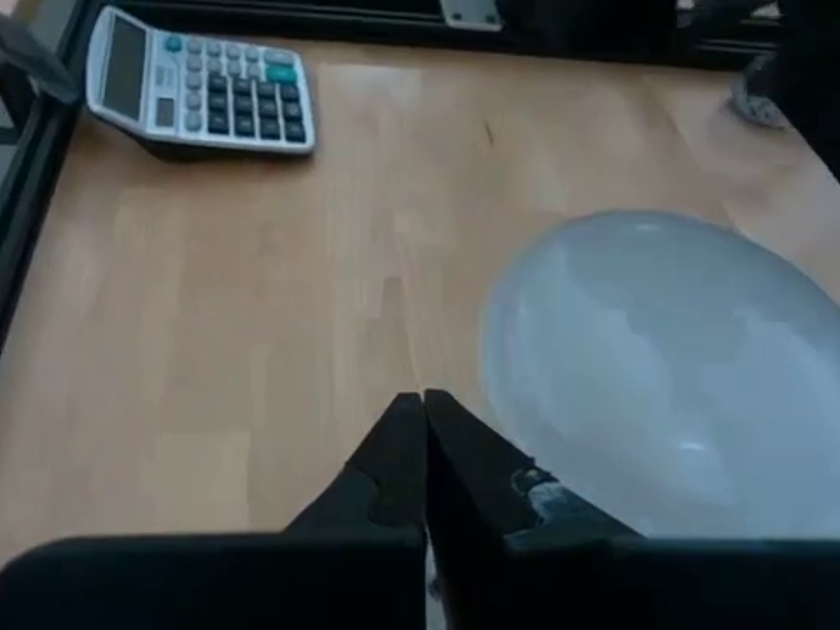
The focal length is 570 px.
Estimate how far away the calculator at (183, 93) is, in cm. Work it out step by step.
True size ≈ 14.4 cm
Edges: (86, 69), (314, 125)
Size in the image = √((314 − 86)² + (125 − 69)²) = 235 px
Depth = focal length × true size ÷ size in the image = 570 × 14.4 ÷ 235 = 34.9 cm
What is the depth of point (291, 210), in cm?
36.2
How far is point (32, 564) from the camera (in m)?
0.035
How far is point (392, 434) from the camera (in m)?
0.084
